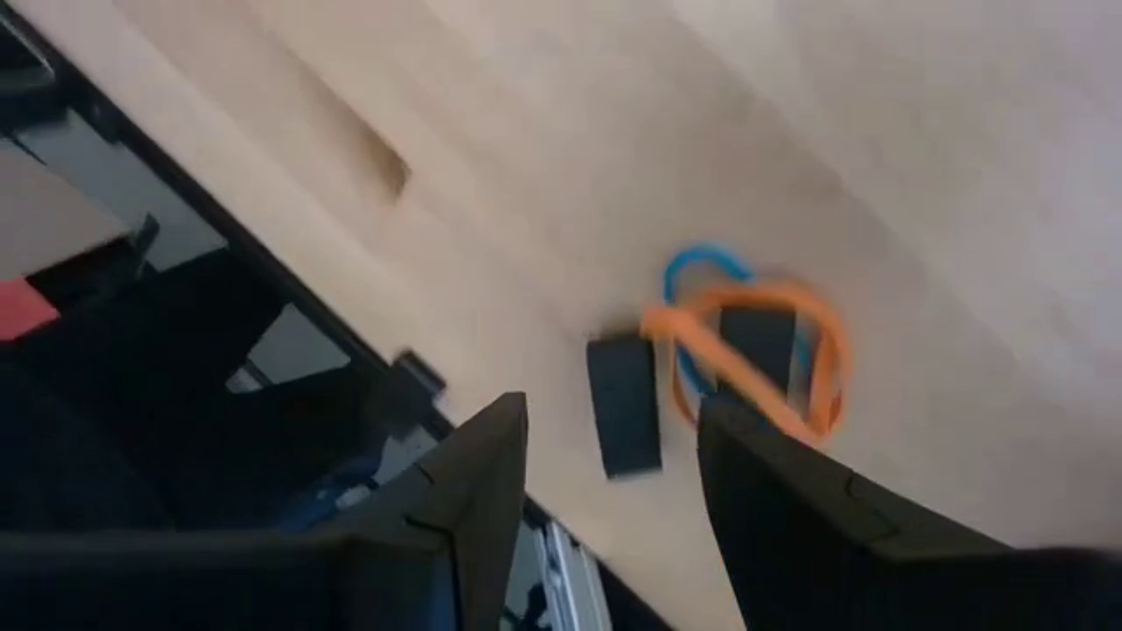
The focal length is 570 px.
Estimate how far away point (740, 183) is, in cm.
15.5
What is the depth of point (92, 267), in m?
1.815
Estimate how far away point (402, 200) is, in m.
0.208
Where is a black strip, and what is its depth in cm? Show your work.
Pixel: (623, 404)
Edge pixels: (592, 408), (657, 399)
Apparent size = sqrt((657 - 592)^2 + (408 - 399)^2) = 66 px
Actual size ≈ 2.2 cm
Depth = focal length * actual size / apparent size = 570 * 2.2 / 66 = 19.0 cm
